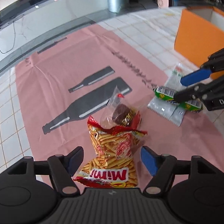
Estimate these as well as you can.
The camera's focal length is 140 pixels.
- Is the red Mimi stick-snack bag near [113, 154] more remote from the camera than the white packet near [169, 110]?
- no
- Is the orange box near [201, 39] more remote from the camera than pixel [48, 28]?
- no
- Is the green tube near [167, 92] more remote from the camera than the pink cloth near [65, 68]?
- no
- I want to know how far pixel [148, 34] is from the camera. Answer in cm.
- 34.9 cm
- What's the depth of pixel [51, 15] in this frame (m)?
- 1.136 m
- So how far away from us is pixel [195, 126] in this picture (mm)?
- 211 mm
